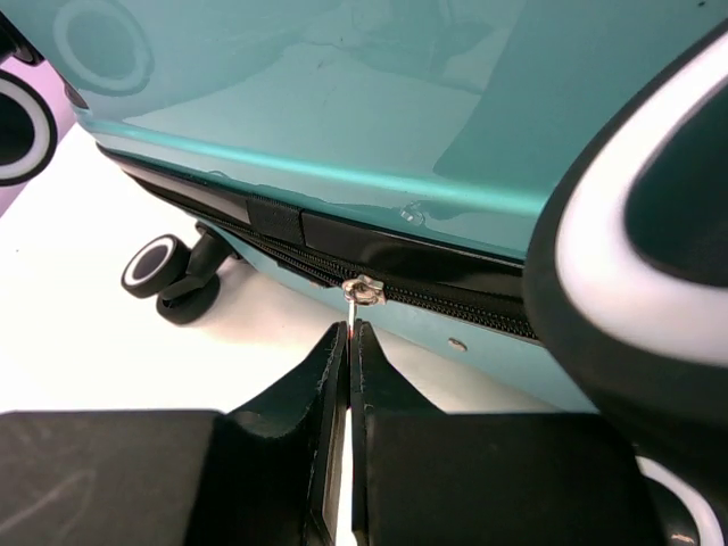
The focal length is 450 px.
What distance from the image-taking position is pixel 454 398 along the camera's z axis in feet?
0.781

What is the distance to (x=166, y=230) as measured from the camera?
43.4cm

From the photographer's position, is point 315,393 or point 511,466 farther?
point 315,393

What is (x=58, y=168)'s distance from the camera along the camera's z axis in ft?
2.080

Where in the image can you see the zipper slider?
(362,289)

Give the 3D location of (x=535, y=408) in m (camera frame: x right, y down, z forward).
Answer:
(0.082, 0.065, 0.218)

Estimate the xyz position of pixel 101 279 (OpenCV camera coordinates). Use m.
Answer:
(-0.255, 0.003, 0.429)

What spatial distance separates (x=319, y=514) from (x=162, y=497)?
0.040 metres

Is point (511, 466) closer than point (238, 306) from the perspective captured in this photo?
Yes

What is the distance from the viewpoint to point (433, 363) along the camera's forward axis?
254 mm

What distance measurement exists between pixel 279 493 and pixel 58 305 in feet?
1.570

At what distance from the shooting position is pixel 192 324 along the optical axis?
34.6cm

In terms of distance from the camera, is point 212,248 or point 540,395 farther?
point 212,248

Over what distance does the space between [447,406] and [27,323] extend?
42.4 centimetres

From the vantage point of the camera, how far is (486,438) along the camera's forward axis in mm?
33

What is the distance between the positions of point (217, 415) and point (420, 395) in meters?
0.059

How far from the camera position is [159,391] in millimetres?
319

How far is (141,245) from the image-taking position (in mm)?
436
